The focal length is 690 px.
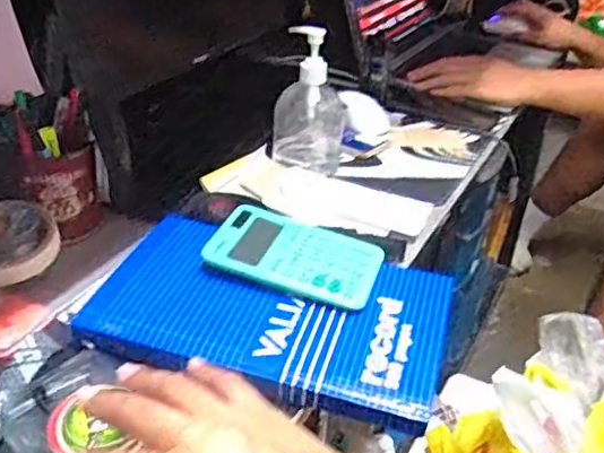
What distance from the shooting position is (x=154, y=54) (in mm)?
1033

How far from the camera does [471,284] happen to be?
1448 mm

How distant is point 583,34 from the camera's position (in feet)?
4.58

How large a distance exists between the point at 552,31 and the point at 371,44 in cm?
52.7

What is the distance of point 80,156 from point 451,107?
627 mm

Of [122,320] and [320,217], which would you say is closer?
[122,320]

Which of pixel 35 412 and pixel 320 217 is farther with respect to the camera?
pixel 320 217

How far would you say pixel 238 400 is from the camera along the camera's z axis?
1.089 feet

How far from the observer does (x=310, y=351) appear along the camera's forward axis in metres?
0.53

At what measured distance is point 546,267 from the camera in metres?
1.95

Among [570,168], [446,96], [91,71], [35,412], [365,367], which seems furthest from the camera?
[570,168]

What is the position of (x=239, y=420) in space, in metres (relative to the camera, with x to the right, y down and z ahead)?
(-0.029, 0.090, 0.313)

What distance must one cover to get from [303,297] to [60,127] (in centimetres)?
30.8

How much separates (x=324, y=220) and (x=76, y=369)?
37.7 centimetres

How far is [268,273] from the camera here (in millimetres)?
587

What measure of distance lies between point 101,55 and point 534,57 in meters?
0.84

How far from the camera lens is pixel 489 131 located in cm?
101.8

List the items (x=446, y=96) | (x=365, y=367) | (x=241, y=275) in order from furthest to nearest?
(x=446, y=96), (x=241, y=275), (x=365, y=367)

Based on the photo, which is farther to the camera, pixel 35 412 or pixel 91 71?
pixel 91 71

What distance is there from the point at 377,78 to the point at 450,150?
18.7 centimetres

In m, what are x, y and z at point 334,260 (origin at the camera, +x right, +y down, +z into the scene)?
(0.029, 0.031, 0.623)

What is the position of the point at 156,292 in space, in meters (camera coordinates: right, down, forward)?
(-0.122, 0.055, 0.574)

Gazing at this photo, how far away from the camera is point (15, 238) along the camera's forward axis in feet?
2.00
